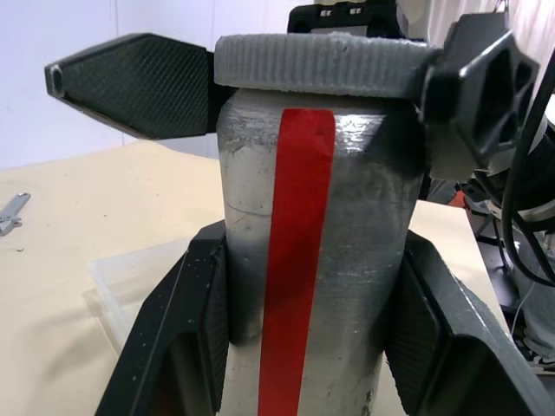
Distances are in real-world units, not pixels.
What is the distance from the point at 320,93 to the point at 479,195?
10.32 inches

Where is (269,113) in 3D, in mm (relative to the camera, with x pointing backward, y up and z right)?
(-63, 18, -1)

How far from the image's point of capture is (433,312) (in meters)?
0.06

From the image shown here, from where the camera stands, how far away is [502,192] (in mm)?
247

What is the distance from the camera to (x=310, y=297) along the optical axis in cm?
6.7

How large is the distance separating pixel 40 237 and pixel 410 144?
40.8 centimetres

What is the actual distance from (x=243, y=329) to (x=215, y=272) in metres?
0.02

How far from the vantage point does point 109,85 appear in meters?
0.06

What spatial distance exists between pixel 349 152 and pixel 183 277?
0.04m

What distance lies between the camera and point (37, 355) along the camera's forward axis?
8.52 inches

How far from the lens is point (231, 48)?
0.208 ft

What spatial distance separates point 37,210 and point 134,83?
0.45 meters

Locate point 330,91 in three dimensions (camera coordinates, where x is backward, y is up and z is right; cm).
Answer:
(-5.9, 2.1, 0.9)

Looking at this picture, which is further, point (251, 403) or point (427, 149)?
point (251, 403)

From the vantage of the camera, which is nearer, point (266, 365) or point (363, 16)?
point (266, 365)

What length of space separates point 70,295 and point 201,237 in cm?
25.4

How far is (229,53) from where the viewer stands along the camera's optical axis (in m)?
0.06

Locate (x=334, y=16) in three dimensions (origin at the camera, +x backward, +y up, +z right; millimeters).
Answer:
(-142, 81, 24)

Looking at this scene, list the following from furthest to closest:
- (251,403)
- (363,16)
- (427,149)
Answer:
(363,16) → (251,403) → (427,149)

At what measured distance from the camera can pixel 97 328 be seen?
0.798 feet

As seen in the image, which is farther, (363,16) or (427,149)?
(363,16)

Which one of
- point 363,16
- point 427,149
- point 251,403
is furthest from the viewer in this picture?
point 363,16

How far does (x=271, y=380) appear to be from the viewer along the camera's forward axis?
0.07 meters
